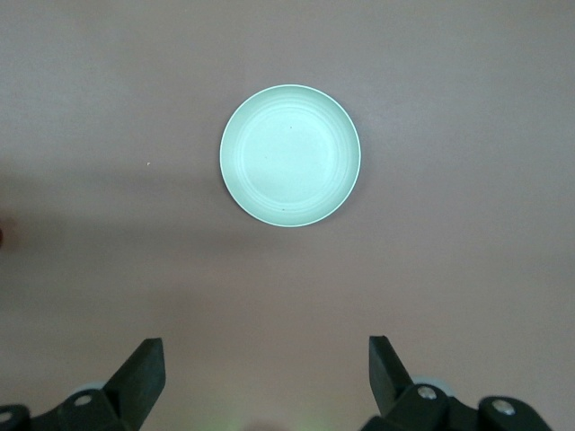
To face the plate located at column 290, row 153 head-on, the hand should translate 1.6 cm right and 11.7 cm up.
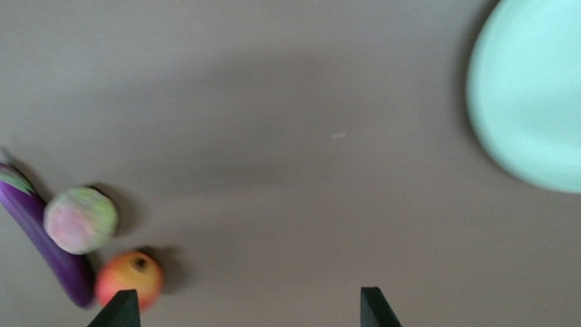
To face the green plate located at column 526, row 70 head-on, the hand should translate 24.8 cm right and 12.0 cm up.
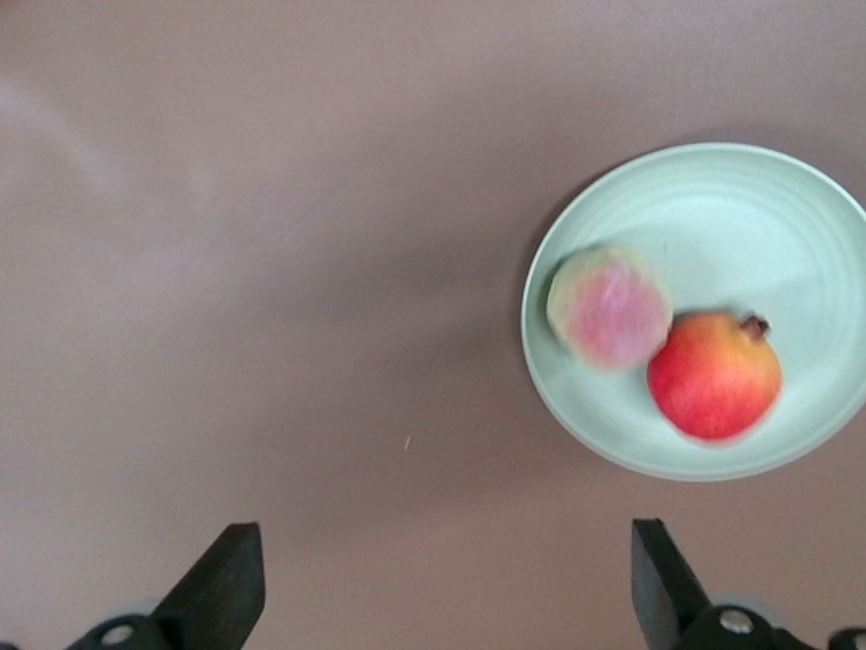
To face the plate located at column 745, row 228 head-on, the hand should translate 17.7 cm right and 7.9 cm up.
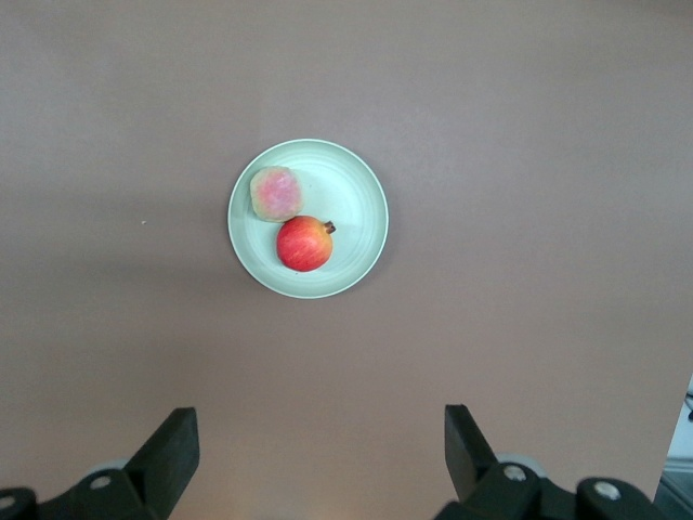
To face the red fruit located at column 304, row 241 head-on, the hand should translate 4.5 cm left and 4.1 cm up.
